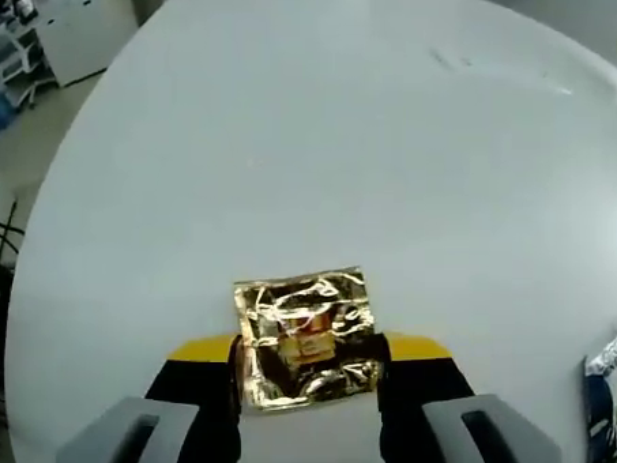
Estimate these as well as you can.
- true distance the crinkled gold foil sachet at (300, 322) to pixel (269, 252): 5 cm
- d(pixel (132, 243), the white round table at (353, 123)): 18 cm
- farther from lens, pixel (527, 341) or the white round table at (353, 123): the white round table at (353, 123)
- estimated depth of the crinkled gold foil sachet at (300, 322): 13 cm
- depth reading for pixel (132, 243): 16 cm
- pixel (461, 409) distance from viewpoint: 6 cm
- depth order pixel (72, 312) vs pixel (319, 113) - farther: pixel (319, 113)
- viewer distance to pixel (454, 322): 14 cm
